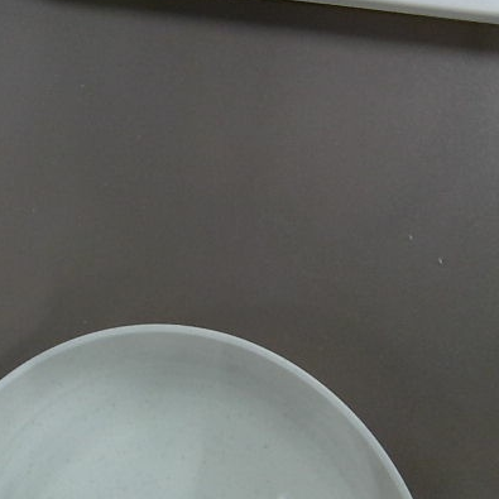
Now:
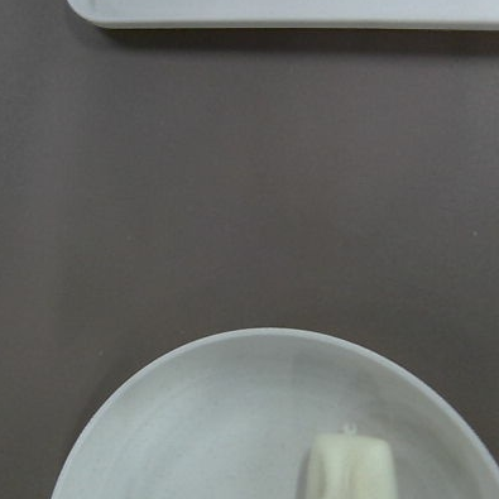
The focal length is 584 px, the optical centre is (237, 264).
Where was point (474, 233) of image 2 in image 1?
[410, 236]
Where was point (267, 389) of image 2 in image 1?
[172, 392]
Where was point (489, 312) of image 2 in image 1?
[419, 324]
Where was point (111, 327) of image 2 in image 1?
[7, 311]
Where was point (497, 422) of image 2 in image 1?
[417, 444]
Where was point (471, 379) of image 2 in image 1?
[394, 395]
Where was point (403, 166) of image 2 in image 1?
[342, 157]
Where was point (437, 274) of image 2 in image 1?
[368, 279]
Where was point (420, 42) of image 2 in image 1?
[371, 24]
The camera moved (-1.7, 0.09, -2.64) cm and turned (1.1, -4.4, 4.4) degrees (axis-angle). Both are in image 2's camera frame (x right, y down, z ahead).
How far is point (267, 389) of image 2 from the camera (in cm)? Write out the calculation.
Same point in image 1: (172, 392)
Lens distortion: small
Corrected for the turn = (172, 392) rotated by (-1.1, 4.4, -4.4) degrees = (227, 406)
Shift in x = 227 - 267 = -40 px
Pixels from centre = 227 - 237 = -10 px
Depth = (focal length · move right - pixels from centre · move ahead) / shift = (584 · (-1.7) - (-10) · (-2.64)) / (-40) = (-992.8 - 26.4) / (-40) = -1019.2 / (-40) = 25.5 cm
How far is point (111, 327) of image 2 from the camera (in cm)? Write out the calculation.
Same point in image 1: (7, 311)
Lens distortion: small
Corrected for the turn = (7, 311) rotated by (-1.1, 4.4, -4.4) degrees = (61, 336)
Shift in x = 61 - 111 = -50 px
Pixels from centre = 61 - 237 = -176 px
Depth = (focal length · move right - pixels from centre · move ahead) / shift = (584 · (-1.7) - (-176) · (-2.64)) / (-50) = (-992.8 - 464.64) / (-50) = -1457.44 / (-50) = 29.1 cm
